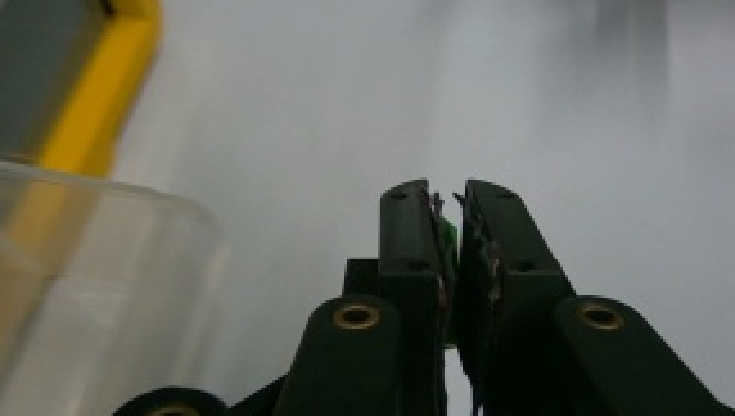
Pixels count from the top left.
What distance is the spot at pixel (435, 91) from the camera at, in metres? Answer: 0.275
How long would a straight line from the spot at pixel (188, 191) to the spot at pixel (368, 312) be, in metres? Answer: 0.189
how far the spot at pixel (212, 86) from the spot at pixel (435, 91)
Give it in metres. Answer: 0.109
Give the depth of the spot at pixel (368, 312) relative to the camera. Give it in metres. Answer: 0.075
Need depth of the spot at pixel (260, 368) from the camera. Give it in metres. Answer: 0.212
Camera-to-spot at pixel (487, 121) range, in metres? Answer: 0.267
